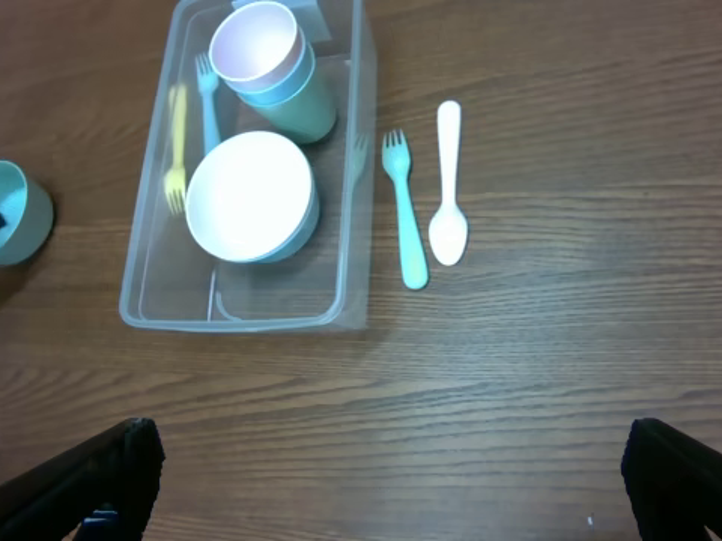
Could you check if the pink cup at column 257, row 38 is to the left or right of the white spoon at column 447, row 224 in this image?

left

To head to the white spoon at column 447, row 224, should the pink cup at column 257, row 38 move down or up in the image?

down

